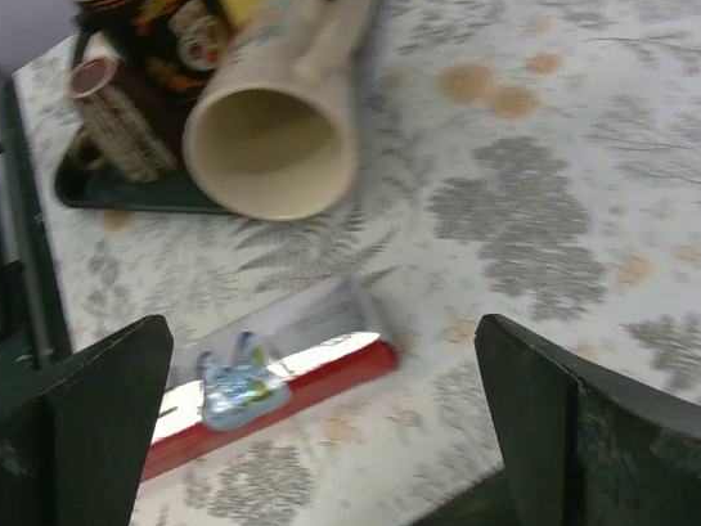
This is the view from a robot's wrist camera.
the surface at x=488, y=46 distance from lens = 41 cm
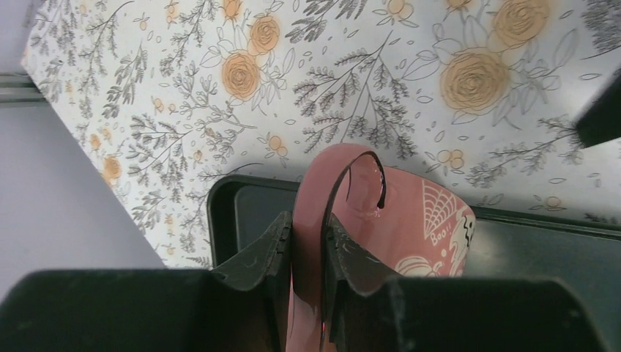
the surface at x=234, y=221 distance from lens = 32 cm
